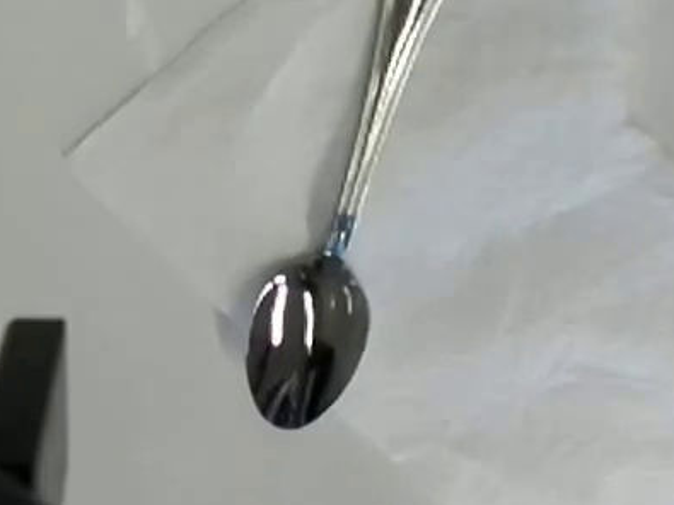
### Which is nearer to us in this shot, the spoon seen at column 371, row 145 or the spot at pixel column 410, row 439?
the spoon seen at column 371, row 145

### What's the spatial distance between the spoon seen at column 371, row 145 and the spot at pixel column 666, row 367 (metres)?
roughly 0.109 m

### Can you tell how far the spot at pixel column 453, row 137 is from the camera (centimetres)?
roughly 33.6 cm

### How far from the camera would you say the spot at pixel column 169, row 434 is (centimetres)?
roughly 42.0 cm

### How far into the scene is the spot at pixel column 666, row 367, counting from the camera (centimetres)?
roughly 37.2 cm

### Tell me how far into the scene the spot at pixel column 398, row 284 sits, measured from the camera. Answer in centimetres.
roughly 36.8 cm

